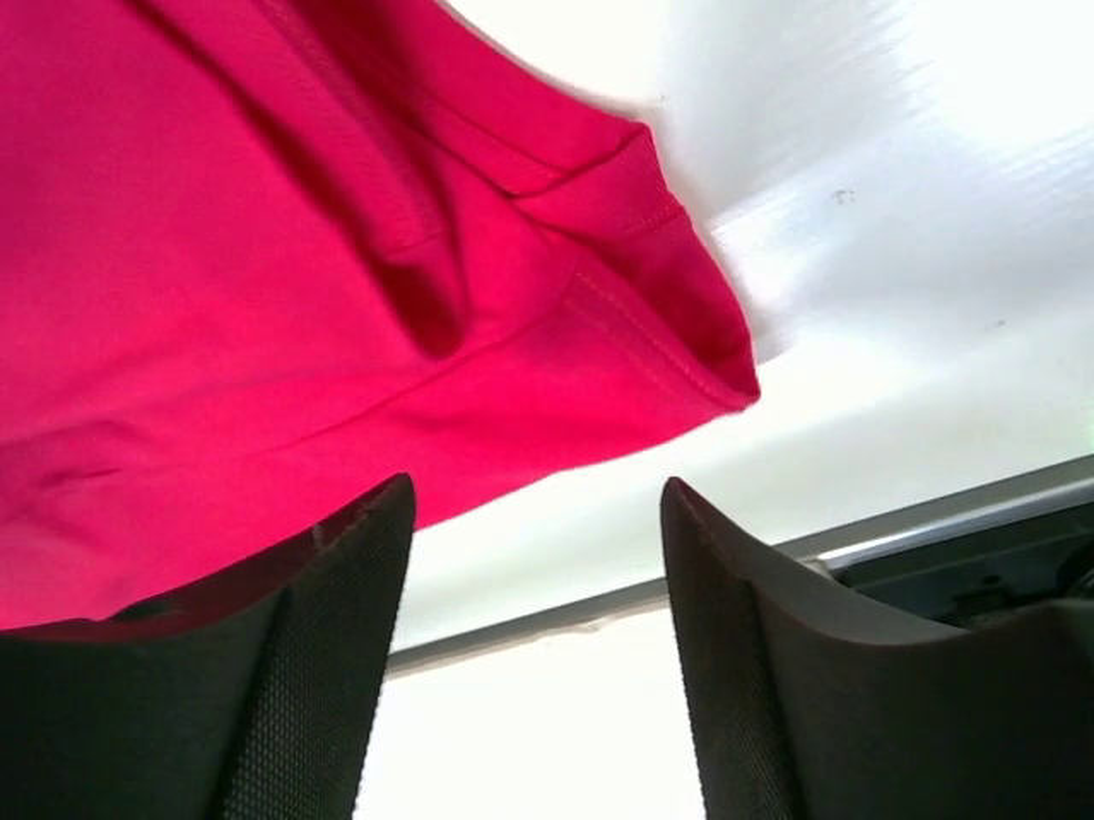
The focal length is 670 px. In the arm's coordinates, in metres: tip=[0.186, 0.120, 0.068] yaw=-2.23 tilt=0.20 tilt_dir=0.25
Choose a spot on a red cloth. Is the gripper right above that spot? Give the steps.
Red cloth: pixel (320, 255)
Where the gripper would land: (572, 343)
Error right in the picture ≈ -0.067 m
Error up in the picture ≈ 0.026 m
Picture right, in the arm's axes = (cos(yaw), sin(yaw)) = (cos(-2.23), sin(-2.23)) = (-0.612, -0.790)
Picture up, in the arm's axes = (-sin(yaw), cos(yaw)) = (0.790, -0.612)
Move = error right · picture right + error up · picture up = -0.067 · (-0.612, -0.790) + 0.026 · (0.790, -0.612) = (0.062, 0.037) m
Goal = tip + move = (0.186, 0.120) + (0.062, 0.037) = (0.248, 0.157) m
Length of the move = √(0.062² + 0.037²) = 0.072 m
Lined up (within 0.02 m)? 0.072 ≥ 0.02, so no
